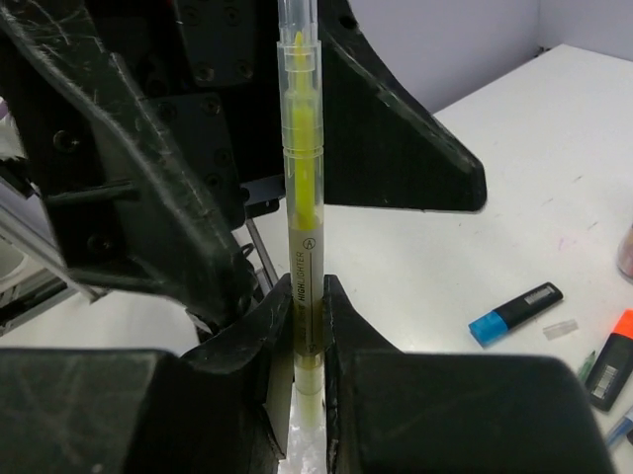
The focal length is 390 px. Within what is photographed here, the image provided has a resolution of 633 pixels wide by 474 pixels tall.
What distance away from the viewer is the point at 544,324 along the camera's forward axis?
413 millimetres

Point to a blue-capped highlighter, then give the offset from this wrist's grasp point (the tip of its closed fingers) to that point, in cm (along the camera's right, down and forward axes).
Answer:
(514, 314), offset (21.1, 6.8, 26.8)

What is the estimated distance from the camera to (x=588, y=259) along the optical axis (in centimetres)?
44.4

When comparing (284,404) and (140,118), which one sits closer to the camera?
(140,118)

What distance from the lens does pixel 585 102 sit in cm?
62.3

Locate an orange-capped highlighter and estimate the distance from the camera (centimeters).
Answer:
[615,360], 35.5 centimeters

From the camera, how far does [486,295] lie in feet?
1.503

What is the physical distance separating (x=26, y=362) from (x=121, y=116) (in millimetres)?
63

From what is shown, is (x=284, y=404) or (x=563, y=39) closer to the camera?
(x=284, y=404)

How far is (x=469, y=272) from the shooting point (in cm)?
48.7

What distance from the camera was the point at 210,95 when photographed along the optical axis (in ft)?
0.448

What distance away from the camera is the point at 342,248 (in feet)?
1.927

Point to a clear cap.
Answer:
[559,329]

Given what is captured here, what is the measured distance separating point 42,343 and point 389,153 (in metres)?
0.790

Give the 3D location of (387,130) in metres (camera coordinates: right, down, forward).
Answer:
(0.018, -0.029, 0.110)

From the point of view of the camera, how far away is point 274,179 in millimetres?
161

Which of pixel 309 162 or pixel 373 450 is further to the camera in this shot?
pixel 309 162

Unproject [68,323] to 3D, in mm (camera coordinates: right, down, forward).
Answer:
(-456, 159, 683)

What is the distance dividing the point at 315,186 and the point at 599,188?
0.548 m

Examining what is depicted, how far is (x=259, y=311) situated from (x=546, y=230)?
48.9 cm
